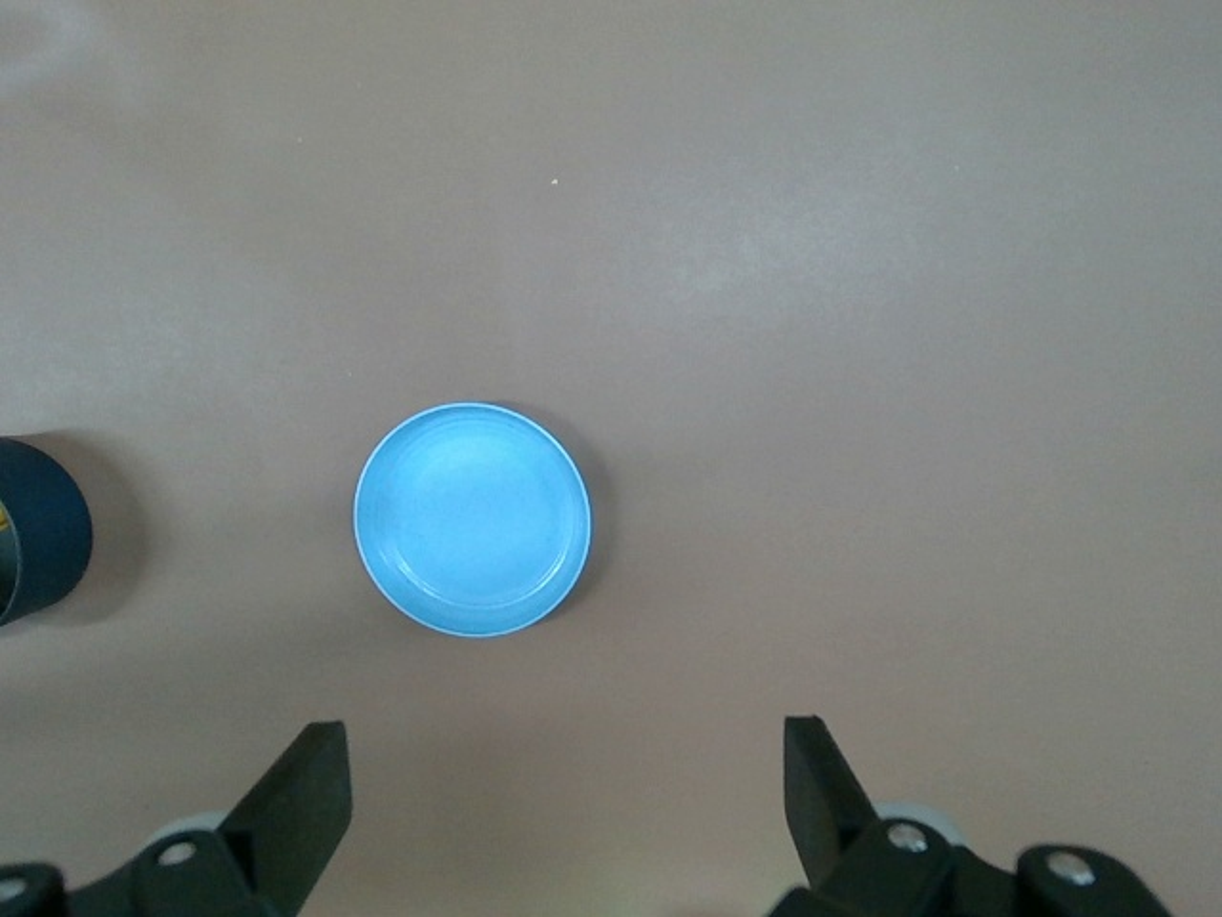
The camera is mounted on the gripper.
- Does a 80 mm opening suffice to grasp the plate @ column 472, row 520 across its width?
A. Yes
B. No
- B
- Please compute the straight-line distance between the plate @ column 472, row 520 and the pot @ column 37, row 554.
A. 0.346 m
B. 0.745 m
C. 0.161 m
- A
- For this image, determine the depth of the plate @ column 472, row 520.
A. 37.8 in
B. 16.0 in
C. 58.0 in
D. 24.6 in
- D
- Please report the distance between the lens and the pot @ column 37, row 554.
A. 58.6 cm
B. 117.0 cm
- A
